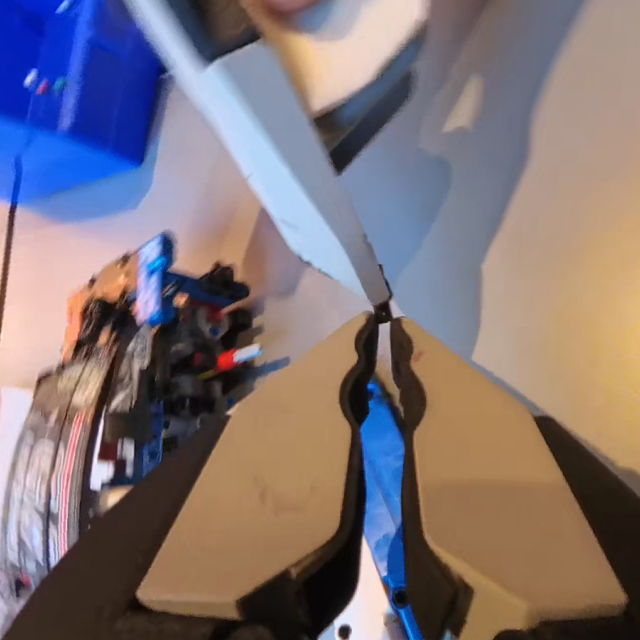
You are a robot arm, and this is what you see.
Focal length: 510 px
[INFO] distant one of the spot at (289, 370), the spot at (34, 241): The spot at (34, 241)
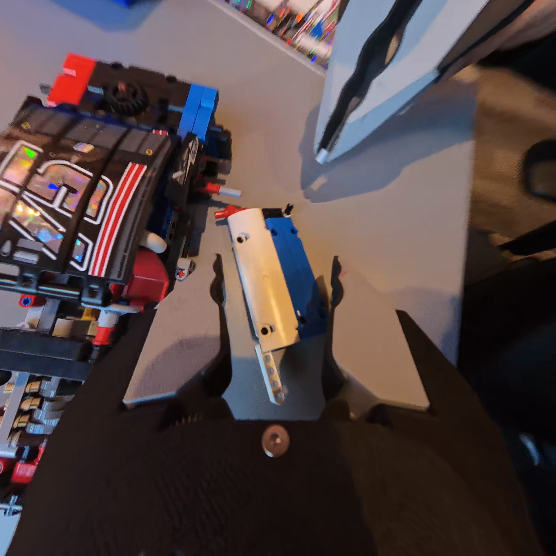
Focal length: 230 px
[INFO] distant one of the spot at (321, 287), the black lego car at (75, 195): The spot at (321, 287)
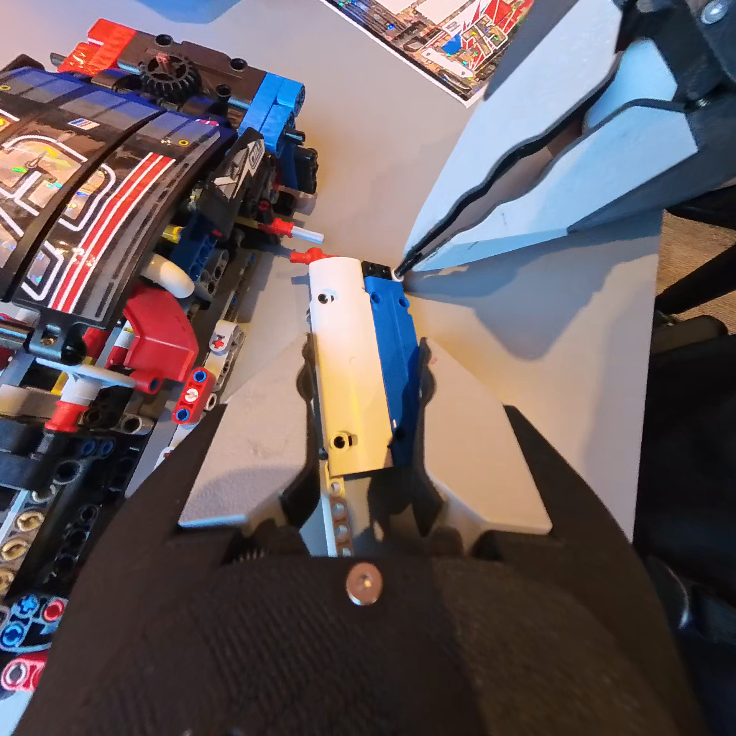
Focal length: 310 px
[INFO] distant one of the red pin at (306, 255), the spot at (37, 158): The red pin at (306, 255)
